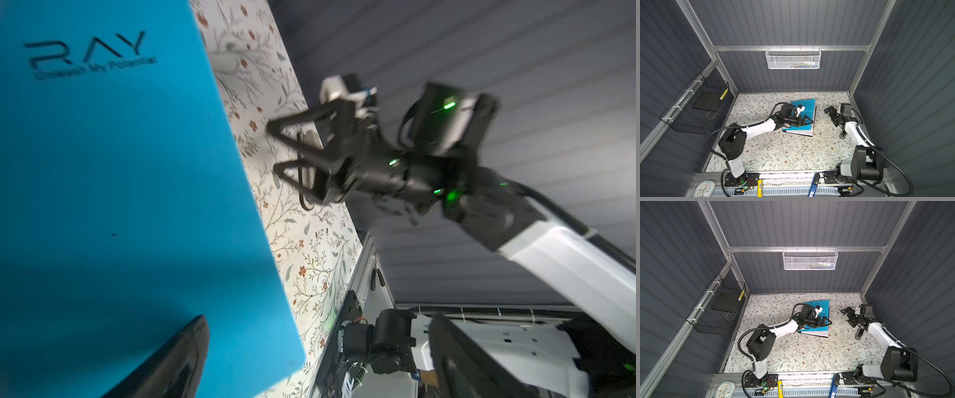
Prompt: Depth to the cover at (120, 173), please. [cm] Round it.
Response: roughly 9 cm

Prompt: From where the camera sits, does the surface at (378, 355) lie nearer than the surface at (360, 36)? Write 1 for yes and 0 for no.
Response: 1

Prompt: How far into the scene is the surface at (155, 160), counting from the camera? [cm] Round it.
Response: roughly 10 cm

